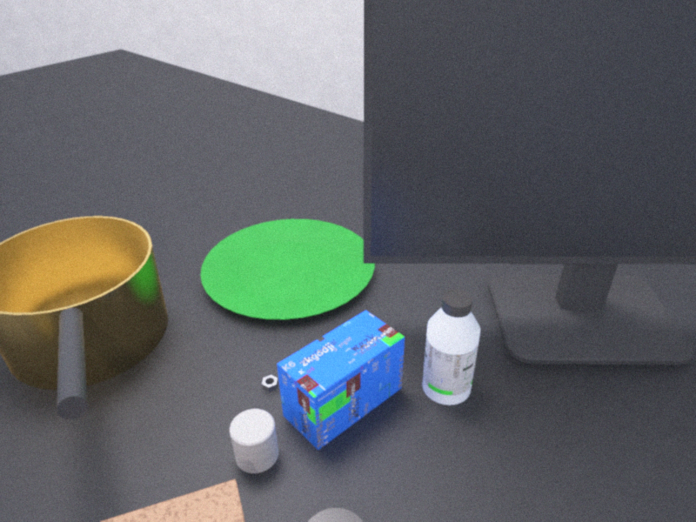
camera range to the monitor @ (538,160)	58.9 centimeters.
the nut @ (270,386) depth value	61.8 centimeters.
Distance (the box @ (341,378), the plate @ (286,269))	30.9 centimeters.
measured distance the nut @ (270,386) to the monitor @ (538,160)	38.5 centimeters.
